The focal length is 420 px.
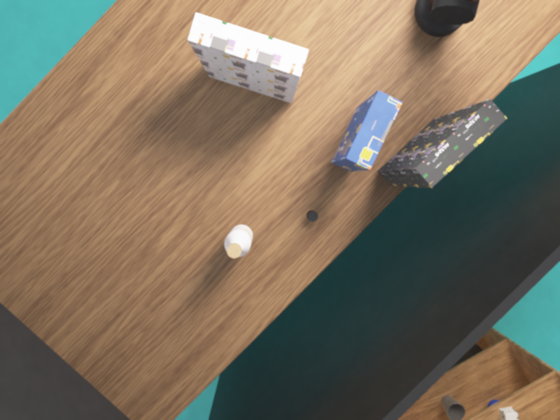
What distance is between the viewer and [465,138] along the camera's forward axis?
81.8 cm

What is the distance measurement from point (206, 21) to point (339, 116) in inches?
17.07

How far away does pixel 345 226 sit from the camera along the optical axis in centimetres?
111.3

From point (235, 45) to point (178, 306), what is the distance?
0.678 metres

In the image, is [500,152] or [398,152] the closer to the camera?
[398,152]

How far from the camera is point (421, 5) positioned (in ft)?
3.419

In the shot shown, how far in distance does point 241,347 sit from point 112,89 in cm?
75.1

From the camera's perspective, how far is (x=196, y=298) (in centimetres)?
111.7

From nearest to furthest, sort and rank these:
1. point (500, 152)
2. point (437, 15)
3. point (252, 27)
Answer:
point (437, 15) < point (252, 27) < point (500, 152)

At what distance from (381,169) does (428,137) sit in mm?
157

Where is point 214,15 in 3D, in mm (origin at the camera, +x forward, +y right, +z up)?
(1065, -165, 492)

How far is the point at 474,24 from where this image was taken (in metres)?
1.083

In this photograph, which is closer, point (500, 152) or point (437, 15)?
point (437, 15)

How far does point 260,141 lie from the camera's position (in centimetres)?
109.1

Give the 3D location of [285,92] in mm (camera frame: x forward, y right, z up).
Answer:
(983, 12, 273)

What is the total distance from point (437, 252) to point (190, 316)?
0.661 meters

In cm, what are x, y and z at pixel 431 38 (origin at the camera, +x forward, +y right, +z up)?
(108.3, 38.9, 44.1)

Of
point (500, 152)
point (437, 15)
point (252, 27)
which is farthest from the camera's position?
point (500, 152)

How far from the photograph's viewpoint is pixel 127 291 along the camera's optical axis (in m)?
1.110

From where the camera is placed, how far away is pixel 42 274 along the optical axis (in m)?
1.101

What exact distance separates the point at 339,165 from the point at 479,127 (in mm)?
350

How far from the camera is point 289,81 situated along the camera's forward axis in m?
0.864

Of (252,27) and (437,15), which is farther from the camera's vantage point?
(252,27)
